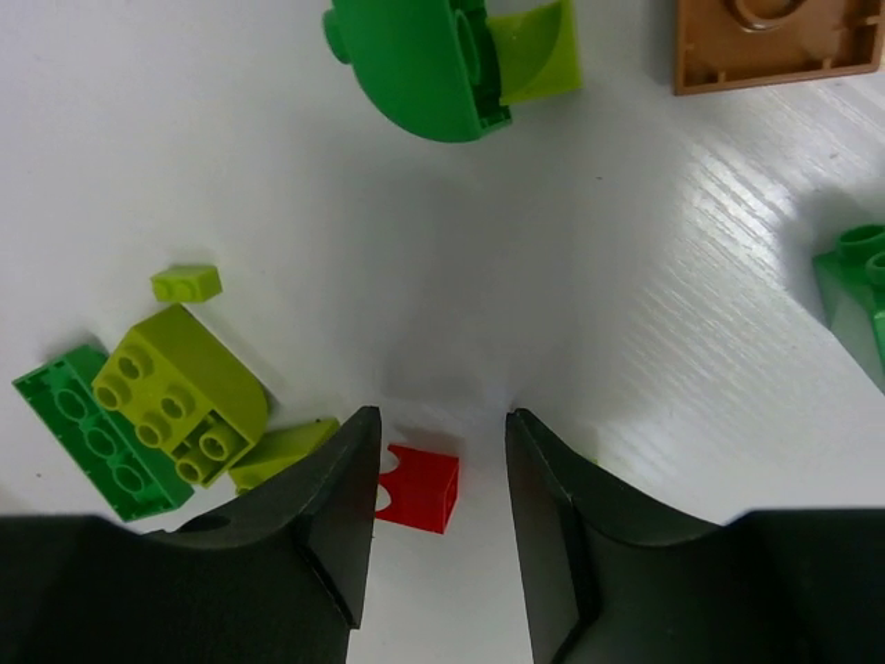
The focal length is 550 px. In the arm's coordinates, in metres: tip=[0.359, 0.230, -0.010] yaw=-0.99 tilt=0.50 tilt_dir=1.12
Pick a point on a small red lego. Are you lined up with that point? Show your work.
Small red lego: pixel (422, 484)
Spot straight below the gripper: (449, 405)
Error right in the image: about -0.006 m
Error up in the image: about -0.021 m
Image right, in the arm's axes = (cos(yaw), sin(yaw)) = (cos(-0.99), sin(-0.99)) = (0.549, -0.836)
Image up, in the arm's axes = (-sin(yaw), cos(yaw)) = (0.836, 0.549)
Move = error right * image right + error up * image up = -0.006 * (0.549, -0.836) + (-0.021) * (0.836, 0.549) = (-0.021, -0.007) m
New position = tip + move = (0.359, 0.230) + (-0.021, -0.007) = (0.338, 0.223) m
Length of the move = sqrt((-0.021)^2 + (-0.007)^2) = 0.022 m
Lined up (within 0.02 m)? 0.022 >= 0.02, so no
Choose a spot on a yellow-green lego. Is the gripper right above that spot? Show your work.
Yellow-green lego: pixel (195, 404)
Spot straight below the gripper: (449, 405)
Error right in the image: about -0.070 m
Error up in the image: about 0.001 m
Image right, in the arm's axes = (cos(yaw), sin(yaw)) = (cos(-0.99), sin(-0.99)) = (0.549, -0.836)
Image up, in the arm's axes = (-sin(yaw), cos(yaw)) = (0.836, 0.549)
Move = error right * image right + error up * image up = -0.070 * (0.549, -0.836) + 0.001 * (0.836, 0.549) = (-0.038, 0.059) m
New position = tip + move = (0.359, 0.230) + (-0.038, 0.059) = (0.321, 0.289) m
Length of the move = sqrt((-0.038)^2 + 0.059^2) = 0.070 m
Lined up (within 0.02 m)? 0.070 >= 0.02, so no
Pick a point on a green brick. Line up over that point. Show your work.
Green brick: pixel (133, 476)
Spot straight below the gripper: (449, 405)
Error right in the image: about -0.118 m
Error up in the image: about -0.045 m
Image right, in the arm's axes = (cos(yaw), sin(yaw)) = (cos(-0.99), sin(-0.99)) = (0.549, -0.836)
Image up, in the arm's axes = (-sin(yaw), cos(yaw)) = (0.836, 0.549)
Move = error right * image right + error up * image up = -0.118 * (0.549, -0.836) + (-0.045) * (0.836, 0.549) = (-0.102, 0.074) m
New position = tip + move = (0.359, 0.230) + (-0.102, 0.074) = (0.257, 0.304) m
Length of the move = sqrt((-0.102)^2 + 0.074^2) = 0.126 m
Lined up before moving (within 0.02 m)? 0.126 >= 0.02, so no
